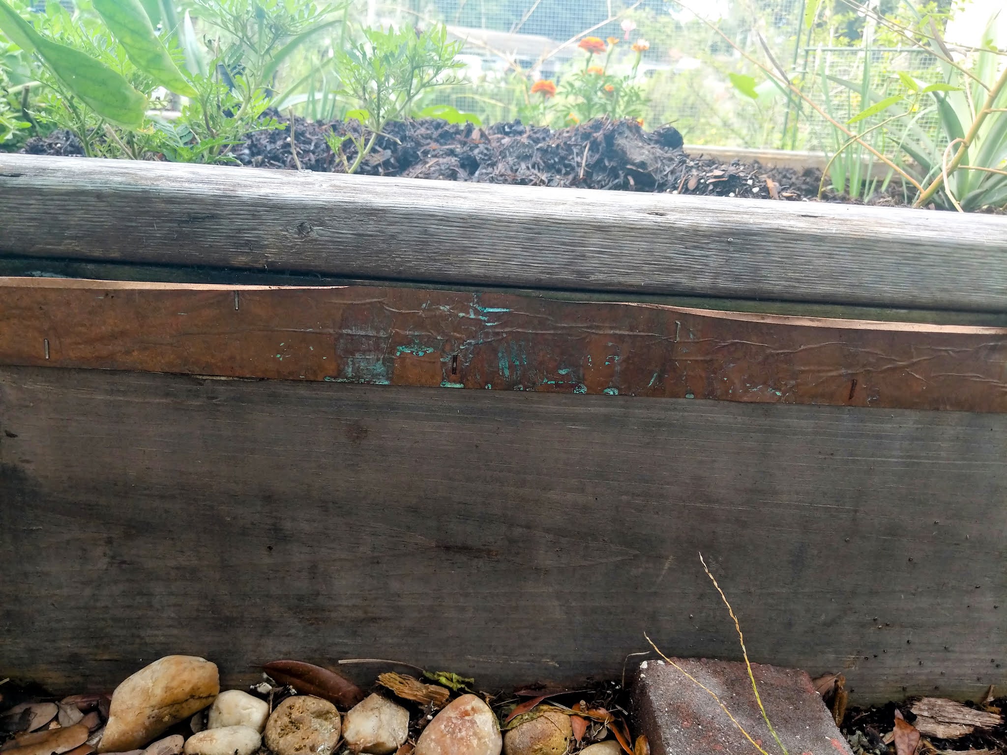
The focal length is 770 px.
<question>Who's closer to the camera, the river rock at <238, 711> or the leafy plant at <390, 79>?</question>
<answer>the river rock</answer>
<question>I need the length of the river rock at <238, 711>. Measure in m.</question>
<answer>about 0.035 meters</answer>
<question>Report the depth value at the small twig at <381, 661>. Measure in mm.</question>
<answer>about 471 millimeters</answer>
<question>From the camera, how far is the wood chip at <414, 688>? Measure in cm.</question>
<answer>about 46.3 centimeters</answer>
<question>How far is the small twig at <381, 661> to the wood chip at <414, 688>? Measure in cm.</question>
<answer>about 2.6 centimeters</answer>
